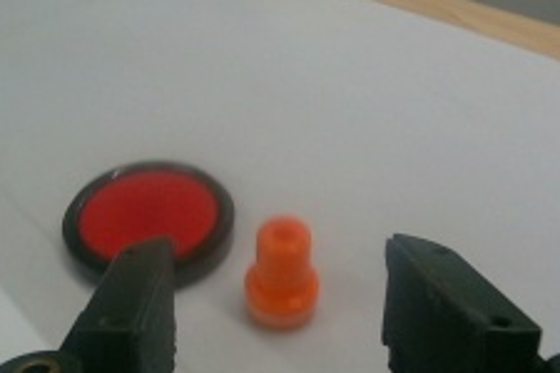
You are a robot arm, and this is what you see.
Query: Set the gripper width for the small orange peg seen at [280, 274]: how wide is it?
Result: 0.024 m
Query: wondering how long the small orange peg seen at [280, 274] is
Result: 0.040 m
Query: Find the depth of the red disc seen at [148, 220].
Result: 0.217 m
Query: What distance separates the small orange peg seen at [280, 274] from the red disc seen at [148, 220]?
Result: 0.065 m
